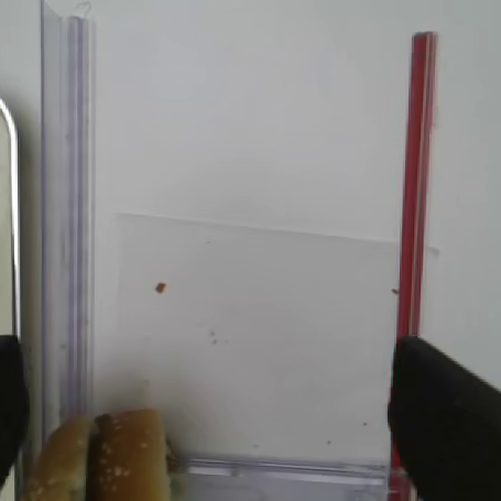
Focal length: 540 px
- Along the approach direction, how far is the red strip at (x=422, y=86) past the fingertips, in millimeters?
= 162
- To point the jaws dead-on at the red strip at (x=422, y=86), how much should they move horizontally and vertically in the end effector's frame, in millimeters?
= right by 101 and up by 44
